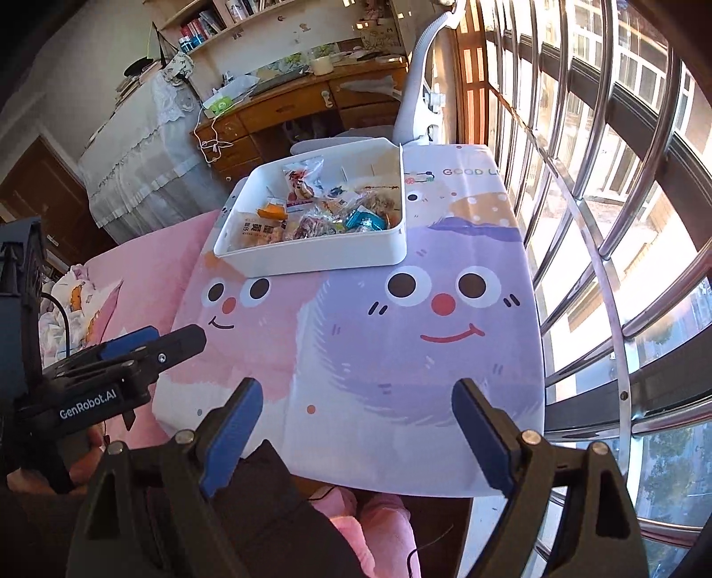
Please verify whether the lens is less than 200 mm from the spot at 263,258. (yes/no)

no

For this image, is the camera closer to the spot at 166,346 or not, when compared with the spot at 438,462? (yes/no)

yes

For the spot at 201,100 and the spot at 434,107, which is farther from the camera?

the spot at 201,100

